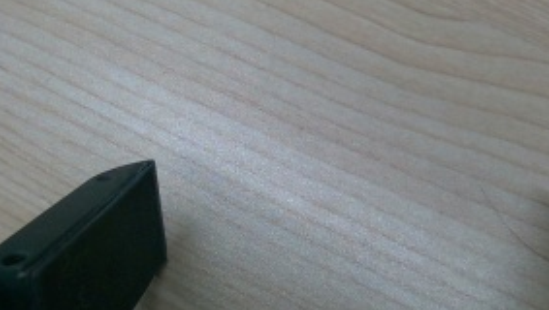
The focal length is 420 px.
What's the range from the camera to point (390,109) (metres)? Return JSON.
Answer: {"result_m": 0.106}
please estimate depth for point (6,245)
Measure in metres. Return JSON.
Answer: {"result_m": 0.060}
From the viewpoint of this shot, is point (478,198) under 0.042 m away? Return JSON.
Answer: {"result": false}
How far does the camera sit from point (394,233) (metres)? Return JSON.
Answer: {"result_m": 0.095}
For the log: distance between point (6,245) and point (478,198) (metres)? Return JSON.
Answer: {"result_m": 0.090}
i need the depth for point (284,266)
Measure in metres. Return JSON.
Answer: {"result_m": 0.096}
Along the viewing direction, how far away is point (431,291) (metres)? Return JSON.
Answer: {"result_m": 0.090}
